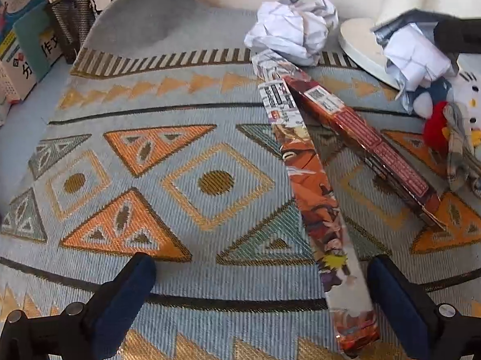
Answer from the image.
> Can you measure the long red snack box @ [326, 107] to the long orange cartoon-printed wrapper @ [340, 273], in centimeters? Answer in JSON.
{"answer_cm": 9.0}
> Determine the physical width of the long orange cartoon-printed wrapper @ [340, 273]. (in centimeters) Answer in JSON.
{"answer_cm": 1.5}
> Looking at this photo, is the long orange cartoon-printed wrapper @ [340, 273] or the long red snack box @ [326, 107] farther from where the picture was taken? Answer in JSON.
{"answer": "long red snack box"}
